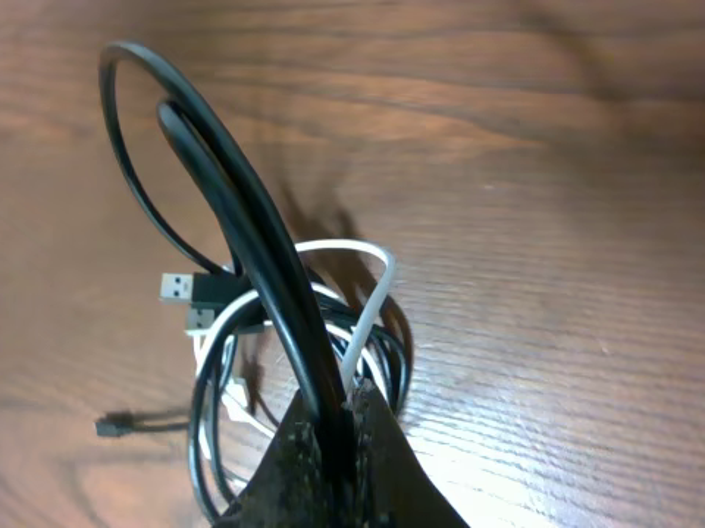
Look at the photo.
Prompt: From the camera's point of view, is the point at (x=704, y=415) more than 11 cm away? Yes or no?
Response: yes

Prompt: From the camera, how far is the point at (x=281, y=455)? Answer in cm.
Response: 7.0 cm

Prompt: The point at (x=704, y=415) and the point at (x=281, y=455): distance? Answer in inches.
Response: 7.2 in

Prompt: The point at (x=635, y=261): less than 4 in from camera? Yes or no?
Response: no

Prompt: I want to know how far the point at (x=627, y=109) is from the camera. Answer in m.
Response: 0.193 m

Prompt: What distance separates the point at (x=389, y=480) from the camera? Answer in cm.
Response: 6.1 cm

